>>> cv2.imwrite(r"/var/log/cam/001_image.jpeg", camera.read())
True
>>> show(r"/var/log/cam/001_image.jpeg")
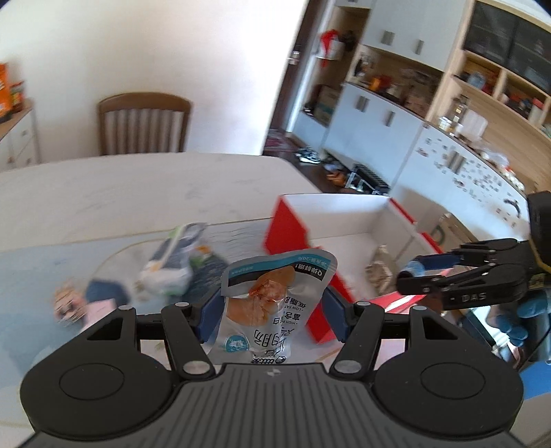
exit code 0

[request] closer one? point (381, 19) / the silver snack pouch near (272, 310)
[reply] silver snack pouch near (272, 310)
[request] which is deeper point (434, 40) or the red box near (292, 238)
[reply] point (434, 40)
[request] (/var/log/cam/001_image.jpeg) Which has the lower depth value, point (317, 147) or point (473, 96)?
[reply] point (473, 96)
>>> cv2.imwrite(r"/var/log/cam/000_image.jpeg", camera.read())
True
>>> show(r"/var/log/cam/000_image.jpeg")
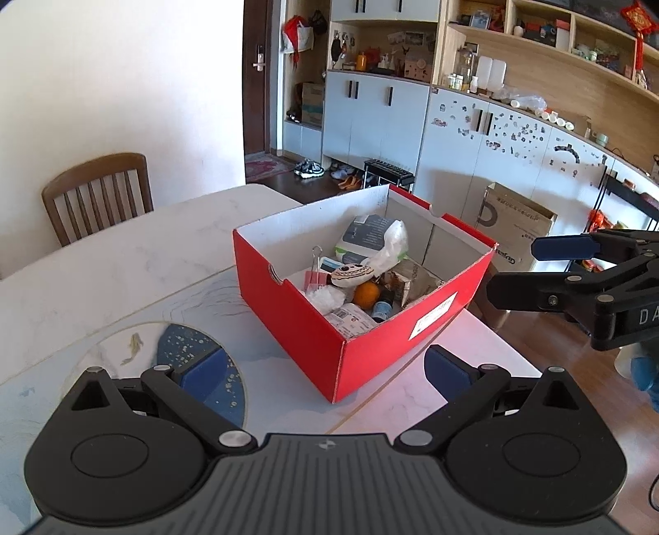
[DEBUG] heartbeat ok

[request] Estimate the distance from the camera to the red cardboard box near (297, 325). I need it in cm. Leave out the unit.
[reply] 30
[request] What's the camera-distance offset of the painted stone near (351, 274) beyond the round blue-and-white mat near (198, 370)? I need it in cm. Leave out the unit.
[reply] 26
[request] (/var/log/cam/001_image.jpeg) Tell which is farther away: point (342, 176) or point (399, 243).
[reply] point (342, 176)
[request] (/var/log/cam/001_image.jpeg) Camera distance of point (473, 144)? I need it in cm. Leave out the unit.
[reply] 147
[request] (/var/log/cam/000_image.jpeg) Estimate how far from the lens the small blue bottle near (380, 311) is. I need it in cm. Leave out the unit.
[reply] 38
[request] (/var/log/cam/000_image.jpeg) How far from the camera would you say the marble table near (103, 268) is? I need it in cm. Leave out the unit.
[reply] 45
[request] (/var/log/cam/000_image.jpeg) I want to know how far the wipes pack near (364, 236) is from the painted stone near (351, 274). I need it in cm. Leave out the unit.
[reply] 9
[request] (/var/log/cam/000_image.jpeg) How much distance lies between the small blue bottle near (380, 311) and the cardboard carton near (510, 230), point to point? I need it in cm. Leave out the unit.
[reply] 154
